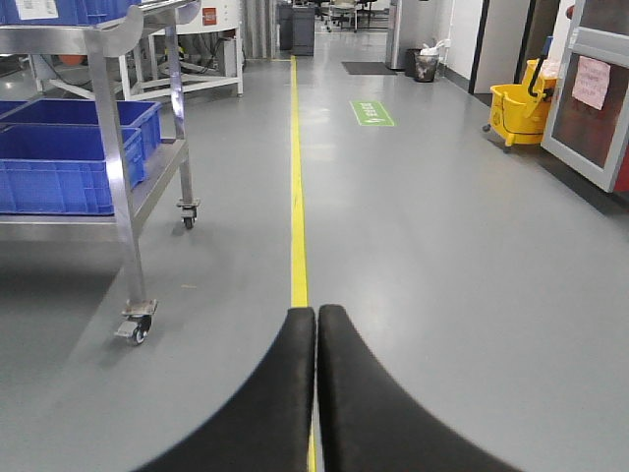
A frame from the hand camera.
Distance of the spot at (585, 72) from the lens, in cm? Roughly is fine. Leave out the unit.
251

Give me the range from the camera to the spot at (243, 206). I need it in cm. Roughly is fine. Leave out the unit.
236

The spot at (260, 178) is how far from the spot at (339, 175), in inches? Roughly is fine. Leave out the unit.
17

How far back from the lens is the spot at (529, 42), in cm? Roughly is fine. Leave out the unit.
435

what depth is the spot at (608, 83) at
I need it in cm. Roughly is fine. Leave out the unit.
234

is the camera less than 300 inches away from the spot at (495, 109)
Yes.

